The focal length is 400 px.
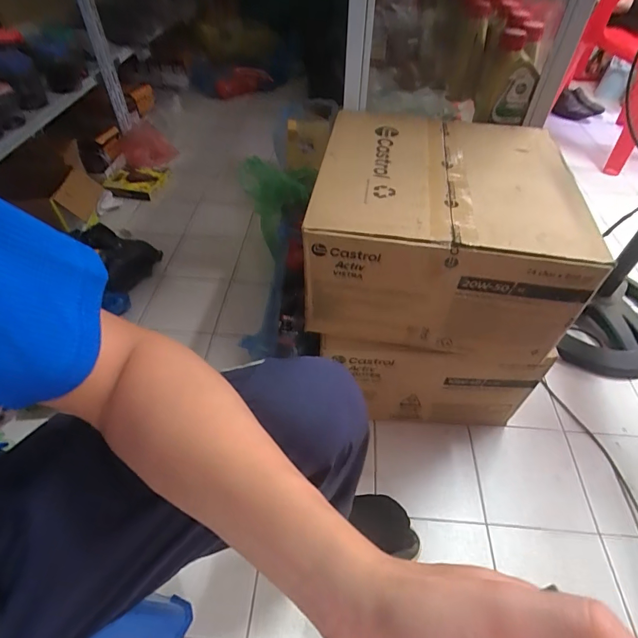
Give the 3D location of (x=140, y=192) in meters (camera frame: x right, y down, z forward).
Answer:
(-0.569, -0.404, 1.279)

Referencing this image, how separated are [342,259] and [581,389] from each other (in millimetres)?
681

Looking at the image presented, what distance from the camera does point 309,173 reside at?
3.653 feet

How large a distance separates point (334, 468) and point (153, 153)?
1.37 meters

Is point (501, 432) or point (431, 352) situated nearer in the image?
point (431, 352)

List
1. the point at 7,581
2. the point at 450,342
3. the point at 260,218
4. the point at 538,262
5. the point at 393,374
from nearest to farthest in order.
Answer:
1. the point at 7,581
2. the point at 538,262
3. the point at 450,342
4. the point at 393,374
5. the point at 260,218

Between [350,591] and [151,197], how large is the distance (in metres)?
1.33

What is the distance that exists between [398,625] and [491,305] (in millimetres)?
484

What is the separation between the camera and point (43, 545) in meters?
0.30

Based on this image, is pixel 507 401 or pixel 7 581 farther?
pixel 507 401

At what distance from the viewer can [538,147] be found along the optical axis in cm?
67.3

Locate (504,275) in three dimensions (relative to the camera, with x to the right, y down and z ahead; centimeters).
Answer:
(24.8, -5.8, 53.5)

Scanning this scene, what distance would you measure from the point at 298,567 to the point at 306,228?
41.9cm

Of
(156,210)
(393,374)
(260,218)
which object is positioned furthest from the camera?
(156,210)

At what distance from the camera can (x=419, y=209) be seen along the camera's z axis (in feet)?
1.82

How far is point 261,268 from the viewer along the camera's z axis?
3.494 feet

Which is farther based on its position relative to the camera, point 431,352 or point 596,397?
point 596,397

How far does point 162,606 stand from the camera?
22.37 inches

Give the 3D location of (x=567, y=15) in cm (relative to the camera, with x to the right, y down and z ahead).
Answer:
(39.1, -47.7, 63.1)

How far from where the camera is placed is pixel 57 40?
3.598 ft

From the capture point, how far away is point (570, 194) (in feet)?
1.80

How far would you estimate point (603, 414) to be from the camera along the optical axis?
84.8 cm

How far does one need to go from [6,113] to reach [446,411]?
121.6 centimetres
